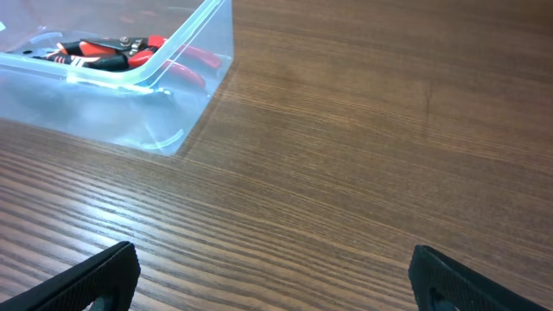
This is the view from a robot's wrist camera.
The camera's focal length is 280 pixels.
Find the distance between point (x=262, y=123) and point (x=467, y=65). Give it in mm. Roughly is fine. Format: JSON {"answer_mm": 270}
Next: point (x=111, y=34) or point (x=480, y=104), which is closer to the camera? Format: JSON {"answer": "point (x=480, y=104)"}
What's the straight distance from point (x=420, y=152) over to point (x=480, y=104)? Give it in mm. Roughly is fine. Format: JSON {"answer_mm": 108}
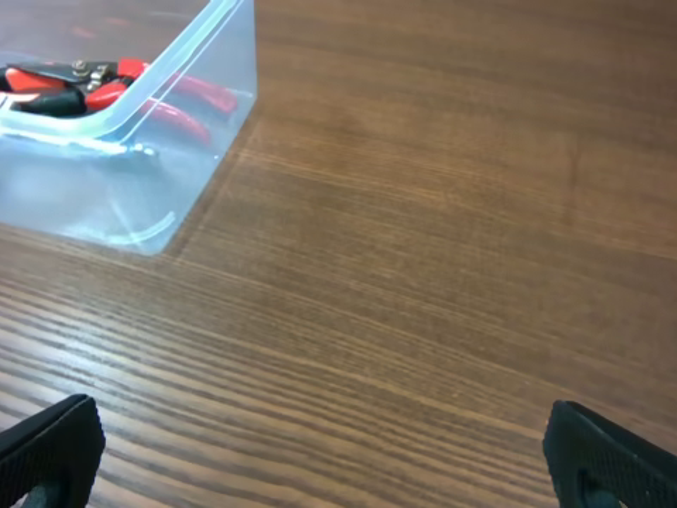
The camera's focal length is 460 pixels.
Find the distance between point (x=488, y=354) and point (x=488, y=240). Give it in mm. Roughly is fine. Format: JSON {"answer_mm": 73}
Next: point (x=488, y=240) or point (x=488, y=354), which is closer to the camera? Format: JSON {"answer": "point (x=488, y=354)"}
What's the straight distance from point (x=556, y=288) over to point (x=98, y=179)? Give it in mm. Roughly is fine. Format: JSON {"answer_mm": 238}
